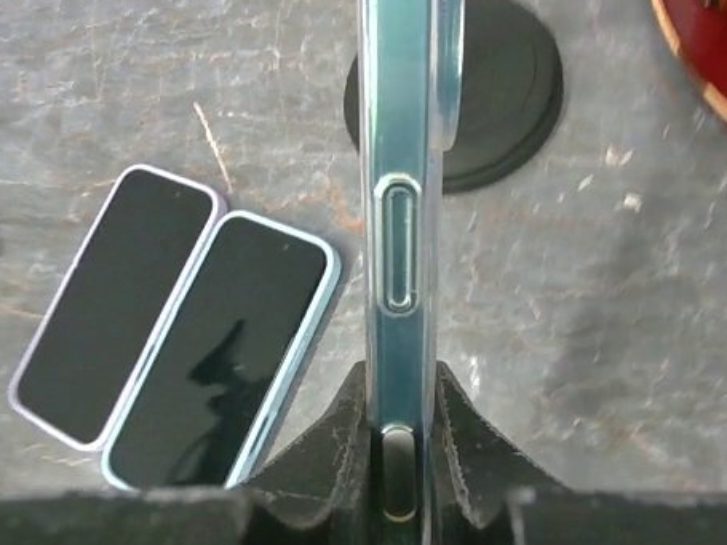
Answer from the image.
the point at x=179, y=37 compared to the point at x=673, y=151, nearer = point at x=673, y=151
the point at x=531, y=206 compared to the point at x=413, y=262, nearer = point at x=413, y=262
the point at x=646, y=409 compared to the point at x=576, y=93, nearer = point at x=646, y=409
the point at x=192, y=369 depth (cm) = 31.6
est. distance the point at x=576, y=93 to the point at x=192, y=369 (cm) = 23.3
